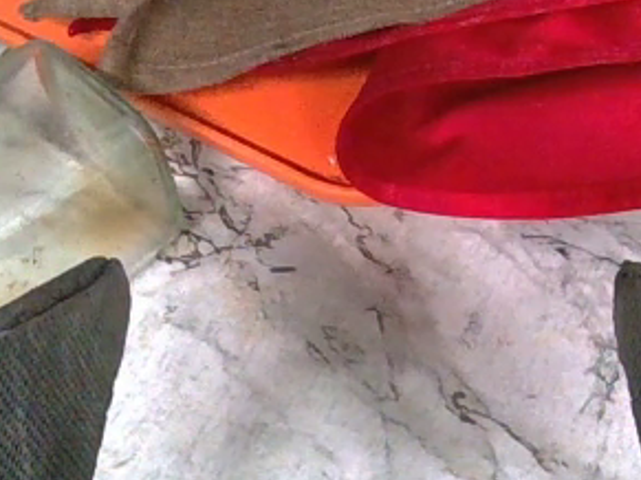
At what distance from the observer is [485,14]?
21.0 cm

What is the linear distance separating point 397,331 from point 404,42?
78 mm

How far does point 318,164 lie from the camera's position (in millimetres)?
260

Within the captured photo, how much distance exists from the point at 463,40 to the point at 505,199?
0.168 ft

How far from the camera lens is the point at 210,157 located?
0.270 metres

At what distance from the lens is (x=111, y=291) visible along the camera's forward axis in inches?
5.65

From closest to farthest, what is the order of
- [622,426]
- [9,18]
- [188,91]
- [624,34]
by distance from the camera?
1. [624,34]
2. [622,426]
3. [188,91]
4. [9,18]

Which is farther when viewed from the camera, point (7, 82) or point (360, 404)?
point (7, 82)

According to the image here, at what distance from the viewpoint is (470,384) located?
0.752 feet

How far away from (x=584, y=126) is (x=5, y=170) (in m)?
0.167

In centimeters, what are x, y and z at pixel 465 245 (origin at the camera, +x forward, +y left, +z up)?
(25.1, -4.3, -0.1)

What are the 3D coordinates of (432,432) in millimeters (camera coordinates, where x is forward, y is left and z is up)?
(223, -29, -49)

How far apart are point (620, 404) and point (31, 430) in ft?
0.530

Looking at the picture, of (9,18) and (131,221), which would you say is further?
(9,18)

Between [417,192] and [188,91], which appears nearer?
[417,192]

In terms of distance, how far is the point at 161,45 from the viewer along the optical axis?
0.248 meters

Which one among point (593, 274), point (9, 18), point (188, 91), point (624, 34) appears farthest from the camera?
point (9, 18)

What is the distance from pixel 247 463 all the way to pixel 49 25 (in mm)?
161

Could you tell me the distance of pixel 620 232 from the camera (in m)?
0.252

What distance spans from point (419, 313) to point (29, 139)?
0.415 ft

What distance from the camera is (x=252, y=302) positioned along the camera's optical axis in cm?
24.4

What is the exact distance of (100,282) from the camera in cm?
13.8

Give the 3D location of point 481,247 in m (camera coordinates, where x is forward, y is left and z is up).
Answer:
(0.251, -0.047, -0.002)
